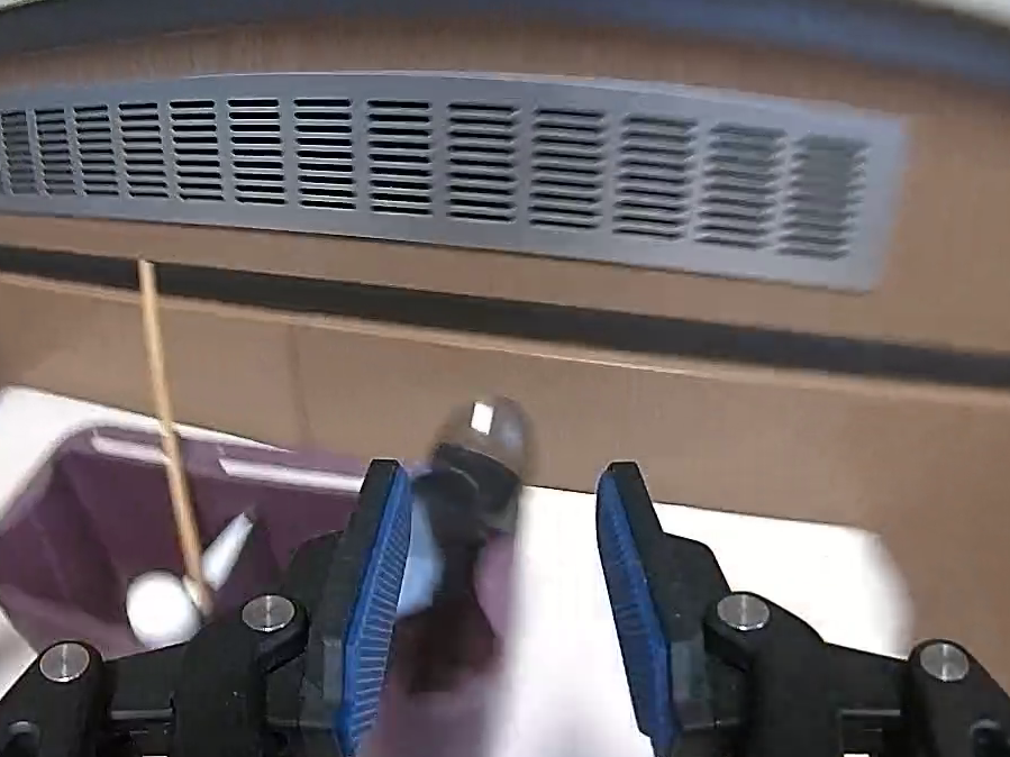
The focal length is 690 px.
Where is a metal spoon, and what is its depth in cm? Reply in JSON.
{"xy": [478, 474], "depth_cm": 20.1}
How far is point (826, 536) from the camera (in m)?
0.331
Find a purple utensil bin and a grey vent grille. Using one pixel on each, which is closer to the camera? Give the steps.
Purple utensil bin: at (101, 530), depth ≈ 24.4 cm
Grey vent grille: at (416, 171), depth ≈ 30.4 cm
Compare the depths: 24.4 < 30.4
Answer: purple utensil bin
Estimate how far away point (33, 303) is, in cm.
40.2
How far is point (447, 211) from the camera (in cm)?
31.0
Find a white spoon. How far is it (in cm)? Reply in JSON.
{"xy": [163, 603], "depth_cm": 16.7}
